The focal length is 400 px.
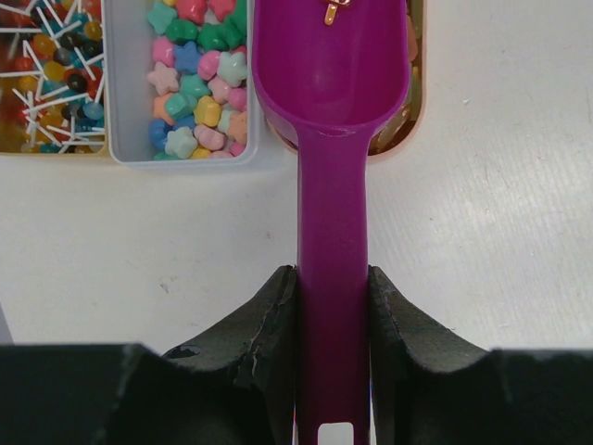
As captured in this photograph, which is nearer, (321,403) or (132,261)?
(321,403)

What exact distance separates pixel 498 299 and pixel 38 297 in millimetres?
378

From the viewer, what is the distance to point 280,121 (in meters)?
0.141

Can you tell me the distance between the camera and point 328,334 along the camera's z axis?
0.384 feet

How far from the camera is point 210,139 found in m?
0.294

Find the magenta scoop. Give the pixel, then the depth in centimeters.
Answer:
[331,93], 15.8 centimeters

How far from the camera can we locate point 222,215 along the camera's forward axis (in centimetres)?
31.7

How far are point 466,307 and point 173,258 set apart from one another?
228 mm

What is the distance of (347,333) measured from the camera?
4.60 inches

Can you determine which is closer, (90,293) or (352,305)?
(352,305)

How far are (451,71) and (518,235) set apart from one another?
0.401 feet

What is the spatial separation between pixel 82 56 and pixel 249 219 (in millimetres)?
182

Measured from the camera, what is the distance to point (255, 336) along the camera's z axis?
8.3 centimetres

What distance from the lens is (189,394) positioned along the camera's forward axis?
0.045 m

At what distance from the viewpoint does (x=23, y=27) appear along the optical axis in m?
0.335

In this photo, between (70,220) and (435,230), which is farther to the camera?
(70,220)

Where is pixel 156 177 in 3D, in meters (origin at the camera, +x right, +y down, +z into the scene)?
(-0.110, -0.035, 0.331)

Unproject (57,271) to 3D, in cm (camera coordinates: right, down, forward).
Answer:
(-20.1, 4.2, 36.0)
